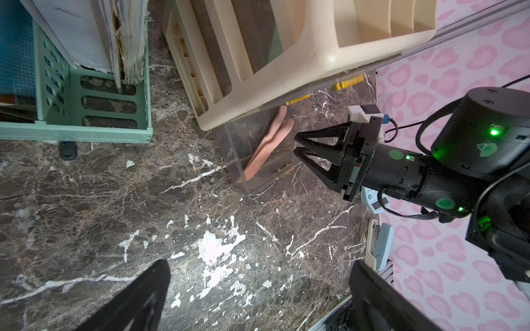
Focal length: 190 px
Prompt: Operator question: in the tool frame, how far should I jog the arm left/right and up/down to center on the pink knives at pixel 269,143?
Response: right: 22 millimeters, down: 44 millimeters

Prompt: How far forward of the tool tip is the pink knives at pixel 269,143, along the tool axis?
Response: 287 millimeters

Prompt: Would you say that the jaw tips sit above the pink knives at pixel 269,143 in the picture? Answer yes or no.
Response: no

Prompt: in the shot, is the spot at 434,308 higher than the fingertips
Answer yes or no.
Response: no

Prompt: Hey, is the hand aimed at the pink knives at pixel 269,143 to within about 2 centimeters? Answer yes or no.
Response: no

